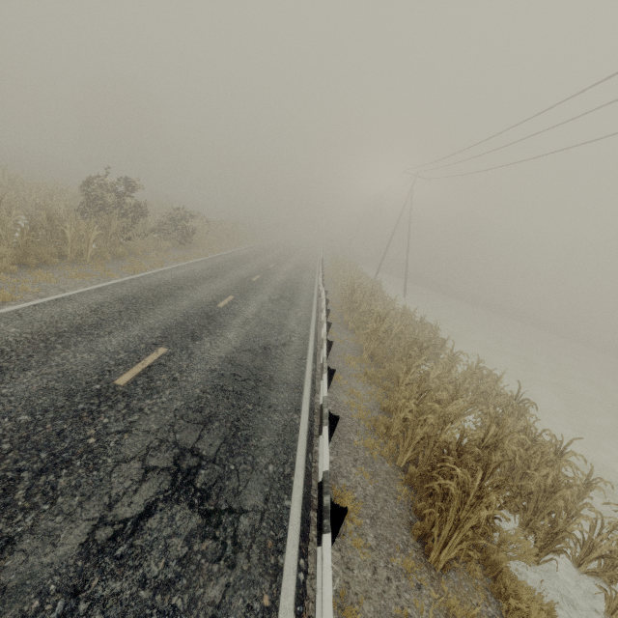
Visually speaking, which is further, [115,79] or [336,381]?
[115,79]

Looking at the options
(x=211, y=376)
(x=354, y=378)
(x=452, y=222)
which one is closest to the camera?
(x=211, y=376)

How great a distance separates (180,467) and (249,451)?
1170mm

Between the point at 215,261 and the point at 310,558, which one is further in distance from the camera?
the point at 215,261

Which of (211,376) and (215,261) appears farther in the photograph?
(215,261)

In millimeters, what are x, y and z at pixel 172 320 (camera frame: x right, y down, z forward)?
(-4014, 326, 9078)

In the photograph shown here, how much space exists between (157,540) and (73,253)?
1204 centimetres

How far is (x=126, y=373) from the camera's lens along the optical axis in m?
6.11

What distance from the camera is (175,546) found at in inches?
140

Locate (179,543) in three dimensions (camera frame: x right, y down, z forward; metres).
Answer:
(-1.51, 2.73, 3.60)

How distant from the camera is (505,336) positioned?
33406 millimetres

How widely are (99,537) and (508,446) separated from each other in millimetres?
6636

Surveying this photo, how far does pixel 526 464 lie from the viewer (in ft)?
22.1

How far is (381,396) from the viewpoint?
8953 mm

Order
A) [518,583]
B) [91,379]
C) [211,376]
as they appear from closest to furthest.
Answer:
[518,583]
[91,379]
[211,376]

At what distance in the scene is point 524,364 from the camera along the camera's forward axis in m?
23.5

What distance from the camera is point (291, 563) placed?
3855 millimetres

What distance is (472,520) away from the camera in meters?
4.20

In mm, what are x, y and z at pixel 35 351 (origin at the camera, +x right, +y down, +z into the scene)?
(-5267, 808, 5945)

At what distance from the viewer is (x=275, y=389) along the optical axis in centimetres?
742
